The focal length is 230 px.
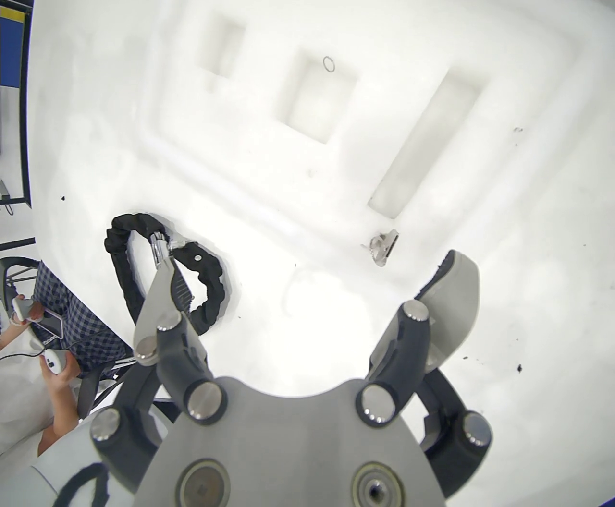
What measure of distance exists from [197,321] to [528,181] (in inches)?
13.70

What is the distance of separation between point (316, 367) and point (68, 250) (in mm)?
527

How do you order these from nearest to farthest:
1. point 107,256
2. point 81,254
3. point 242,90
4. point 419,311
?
point 419,311
point 242,90
point 107,256
point 81,254

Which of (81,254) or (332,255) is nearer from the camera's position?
(332,255)

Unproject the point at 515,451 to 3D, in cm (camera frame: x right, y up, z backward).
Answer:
(21.6, -20.6, -19.5)

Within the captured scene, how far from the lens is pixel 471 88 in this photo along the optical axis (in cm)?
12.6

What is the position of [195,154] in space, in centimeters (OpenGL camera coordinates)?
(-9.6, 8.3, -21.0)

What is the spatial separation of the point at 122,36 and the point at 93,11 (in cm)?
7.9

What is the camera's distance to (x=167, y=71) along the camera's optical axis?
194 millimetres

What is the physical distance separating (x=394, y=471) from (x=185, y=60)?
0.910ft

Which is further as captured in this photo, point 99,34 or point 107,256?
point 107,256

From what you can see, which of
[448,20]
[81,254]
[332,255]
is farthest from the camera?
[81,254]

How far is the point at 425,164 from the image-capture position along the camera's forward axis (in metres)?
0.15

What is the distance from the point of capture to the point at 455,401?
0.07 metres

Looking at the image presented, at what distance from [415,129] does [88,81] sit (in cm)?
42.4

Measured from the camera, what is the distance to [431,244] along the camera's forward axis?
15.5cm

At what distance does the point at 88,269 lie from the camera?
41.8 centimetres

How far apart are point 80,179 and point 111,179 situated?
0.09 meters

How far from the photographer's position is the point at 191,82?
192mm

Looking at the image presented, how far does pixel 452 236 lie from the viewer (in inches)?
5.85

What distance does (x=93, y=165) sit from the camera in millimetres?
331

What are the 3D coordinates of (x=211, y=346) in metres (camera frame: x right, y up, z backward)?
(-0.128, -0.148, -0.328)

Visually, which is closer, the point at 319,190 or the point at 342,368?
the point at 319,190
